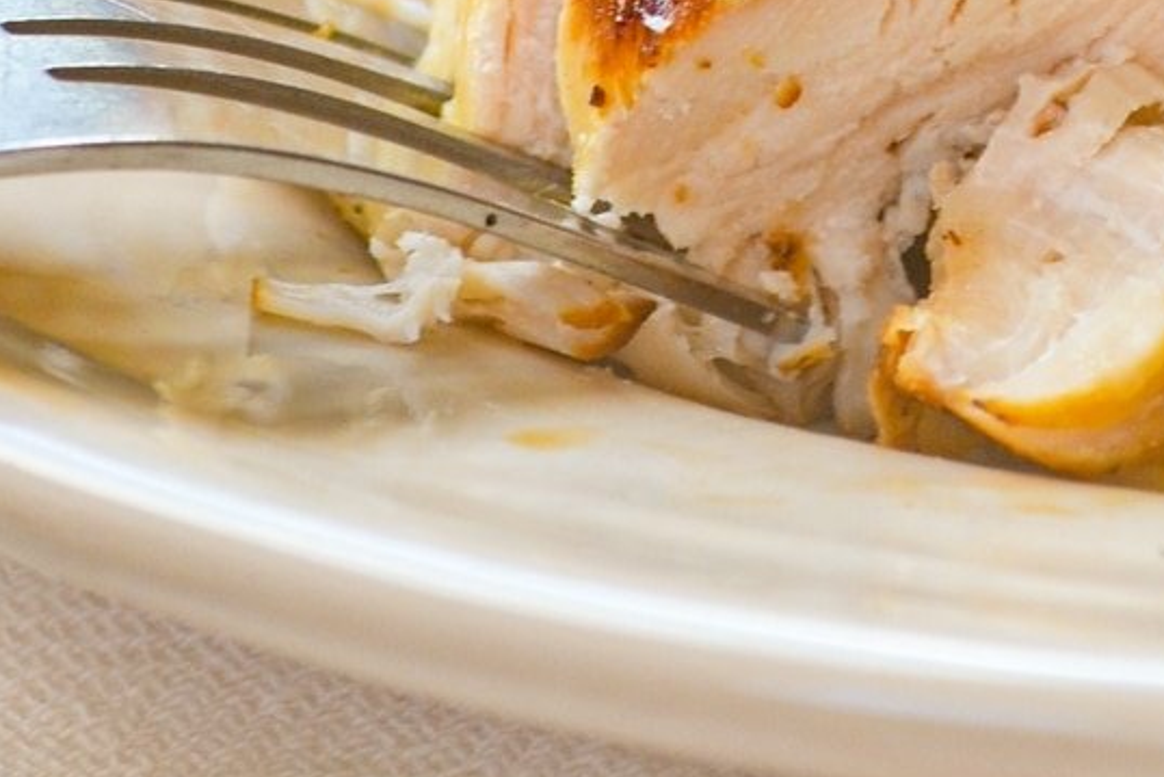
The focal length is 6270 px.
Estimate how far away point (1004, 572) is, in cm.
37.5
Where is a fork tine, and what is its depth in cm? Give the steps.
Position in the image: (453, 180)
Endpoints: (55, 63), (779, 312)
Size in the image = √((779 - 55)² + (312 - 63)²) = 766 px
Real size ≈ 4.9 cm
Depth = focal length × real size / size in the image = 6270 × 4.9 / 766 = 40.1 cm
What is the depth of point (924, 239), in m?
0.411
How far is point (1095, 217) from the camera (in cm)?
40.4
